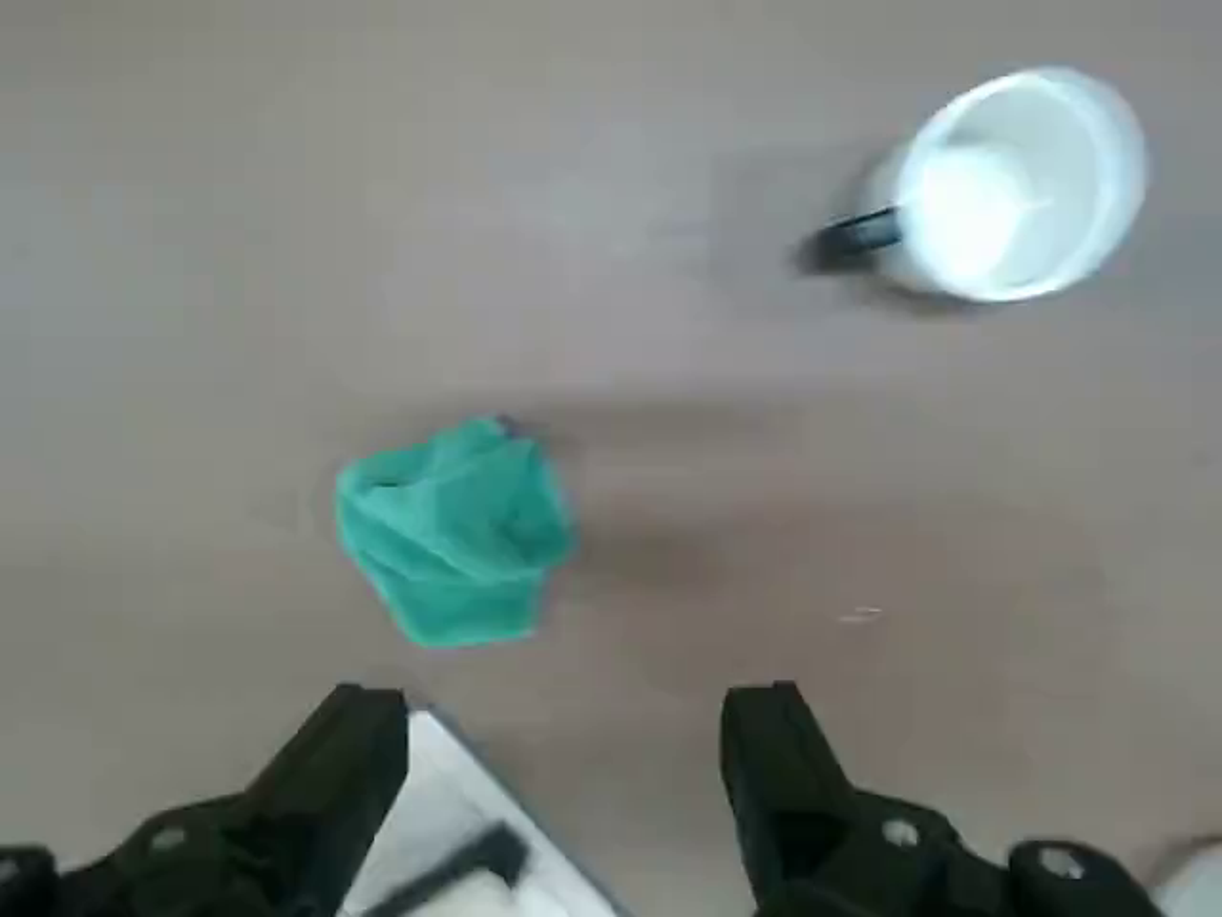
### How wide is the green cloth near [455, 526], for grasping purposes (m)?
Close to 0.12 m.

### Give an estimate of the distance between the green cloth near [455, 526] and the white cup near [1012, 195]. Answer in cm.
Approximately 35 cm.

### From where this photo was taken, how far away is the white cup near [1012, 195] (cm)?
Maybe 38 cm.

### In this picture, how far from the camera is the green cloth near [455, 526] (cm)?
The depth is 42 cm.

